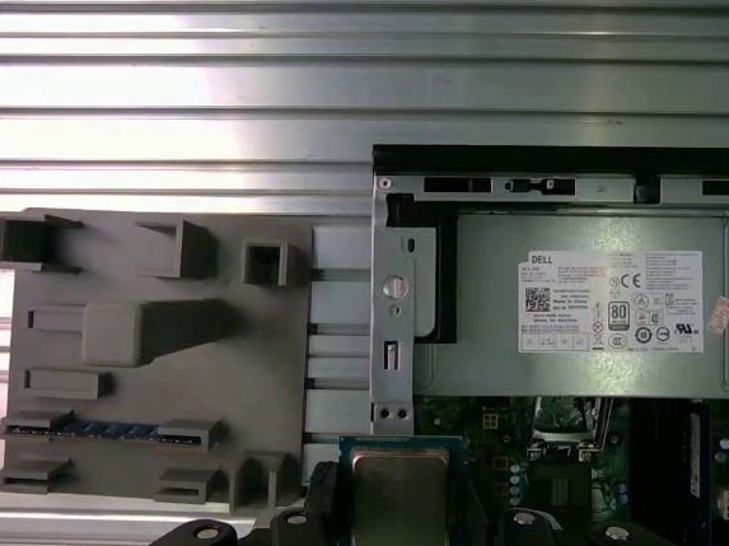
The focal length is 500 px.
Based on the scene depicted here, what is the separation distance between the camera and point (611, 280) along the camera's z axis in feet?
0.683

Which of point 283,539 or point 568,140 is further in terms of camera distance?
point 568,140

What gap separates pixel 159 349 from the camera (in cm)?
25.5

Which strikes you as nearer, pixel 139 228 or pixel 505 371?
pixel 505 371

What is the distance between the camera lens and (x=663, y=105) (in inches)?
14.49

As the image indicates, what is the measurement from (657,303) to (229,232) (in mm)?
277

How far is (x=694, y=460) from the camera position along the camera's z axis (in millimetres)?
320

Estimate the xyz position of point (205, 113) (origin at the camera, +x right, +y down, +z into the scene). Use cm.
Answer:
(-11.9, -11.9, 38.0)

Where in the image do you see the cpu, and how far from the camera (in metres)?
(400, 499), 0.146 metres

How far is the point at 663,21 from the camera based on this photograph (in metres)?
0.371

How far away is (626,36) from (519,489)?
33.8 cm

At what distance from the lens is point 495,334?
0.686 feet

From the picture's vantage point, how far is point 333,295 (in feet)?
1.216

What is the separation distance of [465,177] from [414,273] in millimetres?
44

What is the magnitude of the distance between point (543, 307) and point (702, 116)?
0.270m

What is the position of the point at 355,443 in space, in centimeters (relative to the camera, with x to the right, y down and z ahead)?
(-0.3, 5.1, 15.0)

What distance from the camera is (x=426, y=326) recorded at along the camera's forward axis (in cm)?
19.9

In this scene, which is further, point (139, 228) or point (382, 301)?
point (139, 228)
